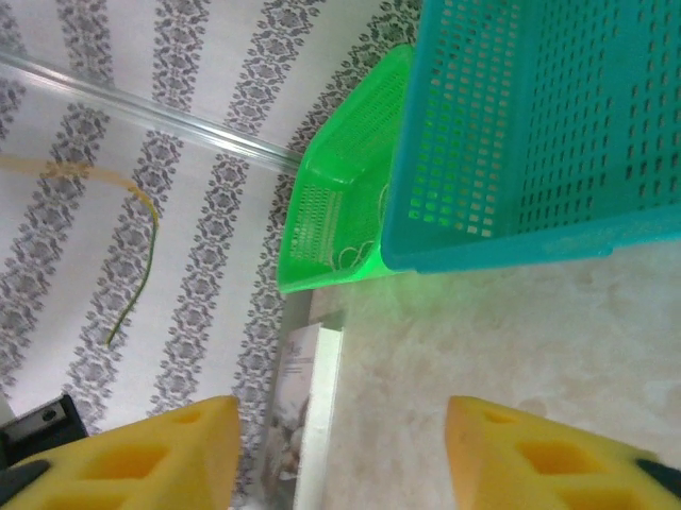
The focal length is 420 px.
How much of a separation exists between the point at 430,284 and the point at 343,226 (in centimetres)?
29.6

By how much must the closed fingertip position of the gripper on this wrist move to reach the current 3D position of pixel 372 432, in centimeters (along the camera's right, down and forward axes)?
(3.7, 16.8, 39.6)

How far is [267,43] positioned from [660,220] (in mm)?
601

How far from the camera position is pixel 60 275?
694 mm

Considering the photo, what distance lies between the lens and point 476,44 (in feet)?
1.27

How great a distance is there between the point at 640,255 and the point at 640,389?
0.267 ft

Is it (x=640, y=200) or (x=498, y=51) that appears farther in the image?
(x=498, y=51)

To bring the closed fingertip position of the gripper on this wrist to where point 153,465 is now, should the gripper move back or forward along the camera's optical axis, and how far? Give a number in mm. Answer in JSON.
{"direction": "back", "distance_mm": 22}

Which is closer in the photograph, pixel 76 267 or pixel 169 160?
pixel 76 267

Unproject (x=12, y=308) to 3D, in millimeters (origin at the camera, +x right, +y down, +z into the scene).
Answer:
(-521, 78, 657)

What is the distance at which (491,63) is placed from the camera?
1.274 ft

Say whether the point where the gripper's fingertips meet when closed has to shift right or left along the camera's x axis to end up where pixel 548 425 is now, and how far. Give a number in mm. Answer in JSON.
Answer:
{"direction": "right", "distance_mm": 37}

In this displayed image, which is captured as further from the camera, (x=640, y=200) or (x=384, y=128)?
(x=384, y=128)

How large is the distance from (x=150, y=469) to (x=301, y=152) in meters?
0.86

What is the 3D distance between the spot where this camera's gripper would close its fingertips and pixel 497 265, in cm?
16.0

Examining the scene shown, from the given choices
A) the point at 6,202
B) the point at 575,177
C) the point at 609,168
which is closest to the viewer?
the point at 609,168

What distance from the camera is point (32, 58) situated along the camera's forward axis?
2.342 feet

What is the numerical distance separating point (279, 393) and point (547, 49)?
615mm

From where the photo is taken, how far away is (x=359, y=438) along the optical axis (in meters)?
0.52

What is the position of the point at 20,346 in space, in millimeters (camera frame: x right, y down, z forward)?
(-504, 138, 651)

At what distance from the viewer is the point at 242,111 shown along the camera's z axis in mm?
782

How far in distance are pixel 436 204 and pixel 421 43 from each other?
15.2 centimetres

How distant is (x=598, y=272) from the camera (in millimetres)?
282

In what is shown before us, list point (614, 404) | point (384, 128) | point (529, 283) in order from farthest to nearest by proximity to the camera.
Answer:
point (384, 128)
point (529, 283)
point (614, 404)

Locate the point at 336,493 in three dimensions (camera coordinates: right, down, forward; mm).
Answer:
(-5, 299, 530)

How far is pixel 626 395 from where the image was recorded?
246 millimetres

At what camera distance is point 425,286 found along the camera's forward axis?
1.533ft
